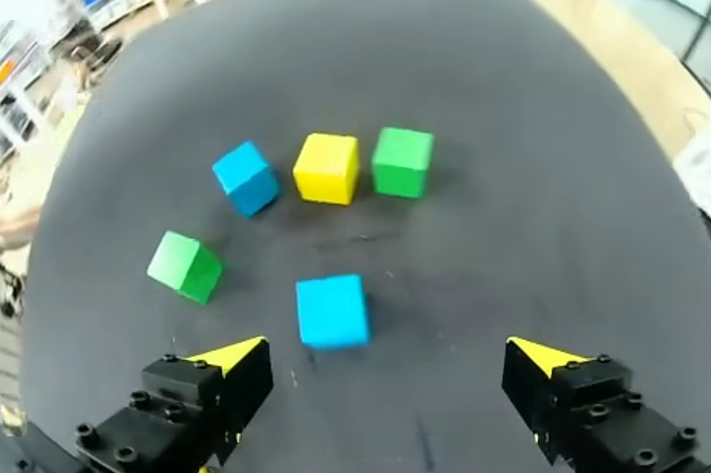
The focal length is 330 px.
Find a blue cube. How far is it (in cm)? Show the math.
Location: (333, 320)
Opposite edges: (327, 277), (336, 347)
Span in pixels = sqrt((336 - 327)^2 + (347 - 277)^2) = 71 px
True span: about 3.3 cm
Depth = focal length * true span / span in pixels = 330 * 3.3 / 71 = 15.3 cm
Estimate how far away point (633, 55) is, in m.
1.708
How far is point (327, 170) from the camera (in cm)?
17.6
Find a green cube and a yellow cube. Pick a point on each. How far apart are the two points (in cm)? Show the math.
Green cube: at (400, 159), depth: about 18.1 cm
Yellow cube: at (325, 170), depth: about 17.6 cm
Gap across the image: about 4.2 cm
Depth gap = 18.1 - 17.6 = 0.5 cm
Straight-line distance = sqrt(gap across the image^2 + depth gap^2) = sqrt(4.2^2 + 0.5^2) = 4.2 cm
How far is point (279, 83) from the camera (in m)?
0.256
